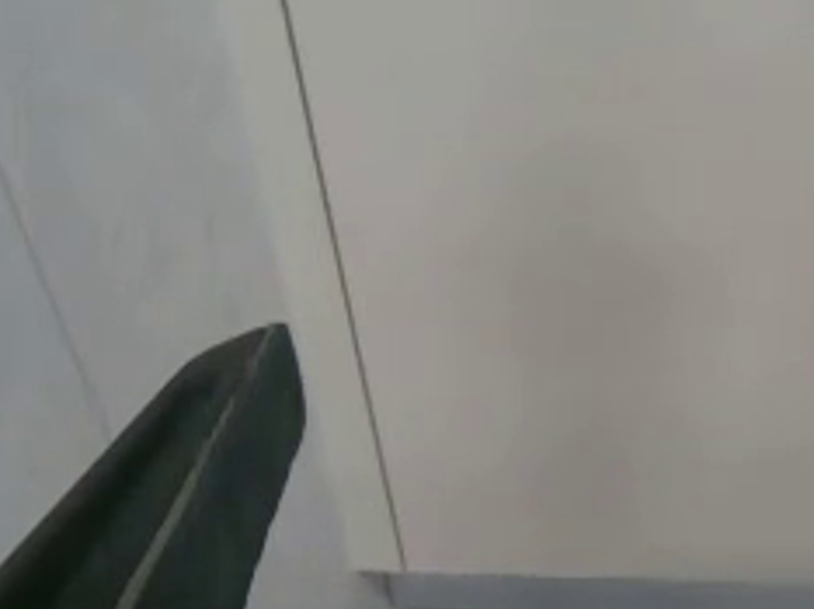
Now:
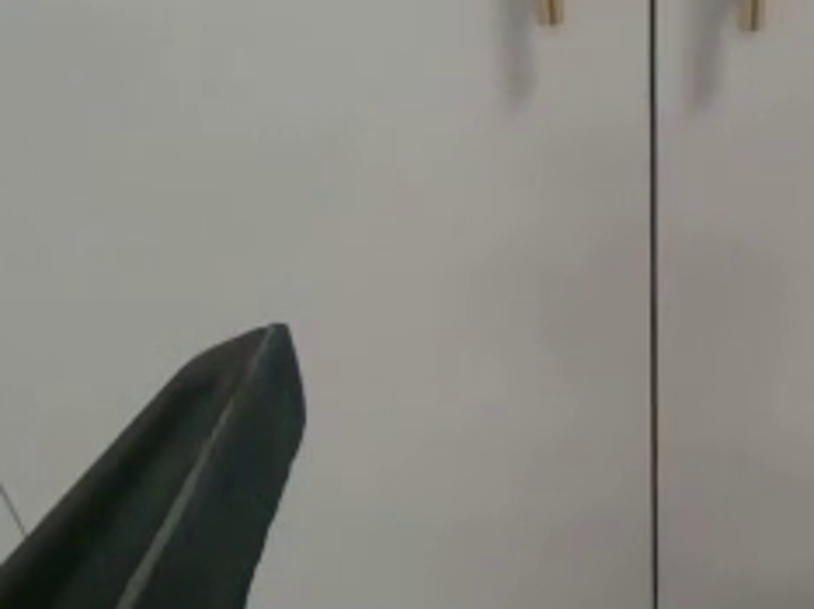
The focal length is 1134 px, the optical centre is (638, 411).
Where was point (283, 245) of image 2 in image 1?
[723, 178]
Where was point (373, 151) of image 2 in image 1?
out of view
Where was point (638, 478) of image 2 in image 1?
out of view
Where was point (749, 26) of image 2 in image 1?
out of view
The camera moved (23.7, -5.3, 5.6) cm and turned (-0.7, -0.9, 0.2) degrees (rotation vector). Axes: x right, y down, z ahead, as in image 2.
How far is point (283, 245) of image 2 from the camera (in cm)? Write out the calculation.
Match in image 1: (723, 178)
Lens distortion: small
Corrected for the turn = (723, 178) rotated by (0.7, 0.9, -0.2) degrees = (740, 163)
Parallax in x = 740 - 283 = 457 px
Pixels from centre = 740 - 638 = 102 px
Depth = (focal length * move right - pixels from centre * move ahead) / parallax = (1134 * 23.7 - 102 * 5.6) / 457 = (26875.8 - 571.2) / 457 = 26304.6 / 457 = 57.6 cm
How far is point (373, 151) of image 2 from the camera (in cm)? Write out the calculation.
Match in image 1: out of view, so can't triangulate
Estimated depth: about 53.6 cm
